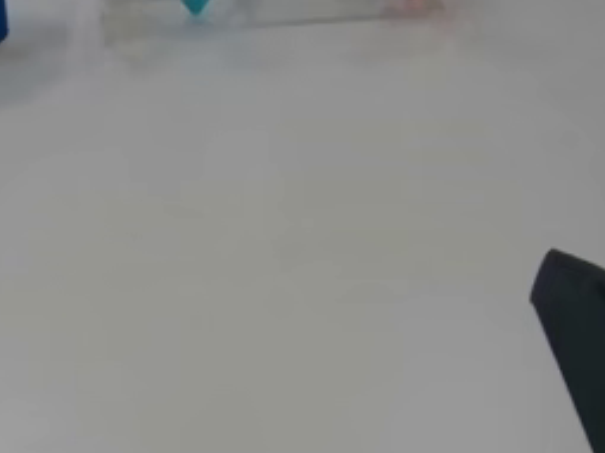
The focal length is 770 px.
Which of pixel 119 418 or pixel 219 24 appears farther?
pixel 219 24

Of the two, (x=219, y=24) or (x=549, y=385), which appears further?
(x=219, y=24)

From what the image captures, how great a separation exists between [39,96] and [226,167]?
0.461ft

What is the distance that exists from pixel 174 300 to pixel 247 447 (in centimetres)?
8.2

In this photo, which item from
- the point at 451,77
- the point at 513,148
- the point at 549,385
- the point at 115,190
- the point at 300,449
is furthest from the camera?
the point at 451,77

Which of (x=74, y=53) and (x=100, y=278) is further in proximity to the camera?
(x=74, y=53)

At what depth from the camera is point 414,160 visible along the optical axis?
0.410m

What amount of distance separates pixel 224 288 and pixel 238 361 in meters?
0.043

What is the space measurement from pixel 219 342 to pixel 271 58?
9.80 inches

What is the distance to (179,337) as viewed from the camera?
0.991 feet

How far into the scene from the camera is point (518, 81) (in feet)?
1.572

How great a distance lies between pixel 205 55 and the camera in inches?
19.69

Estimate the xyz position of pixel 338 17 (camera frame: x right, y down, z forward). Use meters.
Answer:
(0.021, -0.139, 0.542)

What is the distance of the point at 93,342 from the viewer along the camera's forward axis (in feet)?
0.974

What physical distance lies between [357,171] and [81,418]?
0.196 meters

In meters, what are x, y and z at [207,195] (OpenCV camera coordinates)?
(-0.048, -0.015, 0.380)

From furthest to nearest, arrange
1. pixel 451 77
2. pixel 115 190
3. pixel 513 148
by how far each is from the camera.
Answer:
1. pixel 451 77
2. pixel 513 148
3. pixel 115 190

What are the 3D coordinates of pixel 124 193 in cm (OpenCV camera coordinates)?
(-9.0, -1.7, 37.9)

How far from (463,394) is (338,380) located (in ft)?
0.148

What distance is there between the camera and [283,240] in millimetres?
354

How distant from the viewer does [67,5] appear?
0.559 meters

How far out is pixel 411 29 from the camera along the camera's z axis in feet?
1.741

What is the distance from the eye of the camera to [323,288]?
33.0 centimetres
